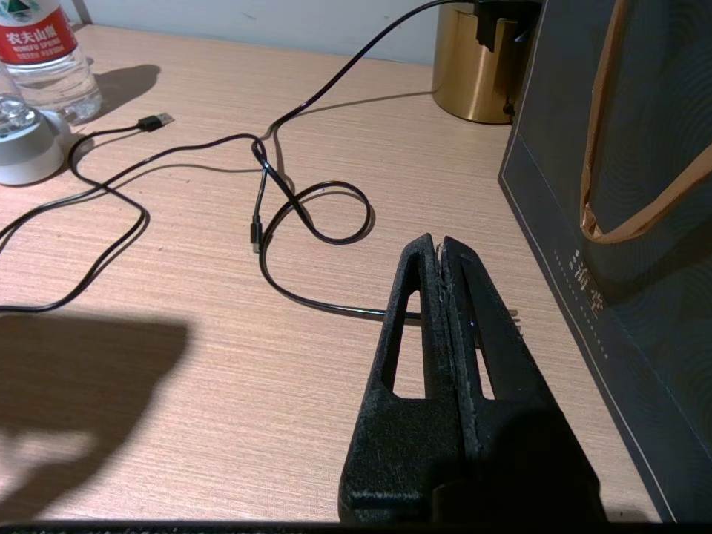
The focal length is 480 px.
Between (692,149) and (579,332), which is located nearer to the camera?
(692,149)

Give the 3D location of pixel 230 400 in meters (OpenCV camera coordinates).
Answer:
(-0.073, 0.078, 0.288)

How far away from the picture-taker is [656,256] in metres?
0.216

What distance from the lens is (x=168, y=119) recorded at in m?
0.489

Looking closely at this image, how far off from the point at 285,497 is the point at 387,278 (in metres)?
0.156

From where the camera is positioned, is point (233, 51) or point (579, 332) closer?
point (579, 332)

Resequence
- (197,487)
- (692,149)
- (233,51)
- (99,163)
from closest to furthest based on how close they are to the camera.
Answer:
1. (692,149)
2. (197,487)
3. (99,163)
4. (233,51)

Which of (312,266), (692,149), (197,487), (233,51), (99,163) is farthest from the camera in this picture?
(233,51)

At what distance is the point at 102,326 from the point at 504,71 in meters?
0.396

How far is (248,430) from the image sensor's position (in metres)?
0.275

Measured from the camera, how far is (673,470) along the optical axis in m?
0.219

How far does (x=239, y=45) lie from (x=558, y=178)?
1.468 ft

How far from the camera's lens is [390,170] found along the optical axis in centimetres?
42.8

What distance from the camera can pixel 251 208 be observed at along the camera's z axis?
0.398 m

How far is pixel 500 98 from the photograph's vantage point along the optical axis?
463 millimetres

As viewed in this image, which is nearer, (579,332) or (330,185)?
(579,332)

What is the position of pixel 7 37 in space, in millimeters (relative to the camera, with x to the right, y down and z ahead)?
(-288, -191, 425)

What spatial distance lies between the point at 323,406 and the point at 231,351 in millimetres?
71

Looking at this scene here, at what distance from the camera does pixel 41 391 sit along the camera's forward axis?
0.975ft

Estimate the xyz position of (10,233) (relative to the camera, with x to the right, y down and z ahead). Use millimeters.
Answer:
(-262, -26, 389)

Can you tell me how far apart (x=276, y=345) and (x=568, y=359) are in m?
0.188

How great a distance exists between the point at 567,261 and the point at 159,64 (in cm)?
50.4

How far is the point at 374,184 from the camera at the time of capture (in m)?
0.415
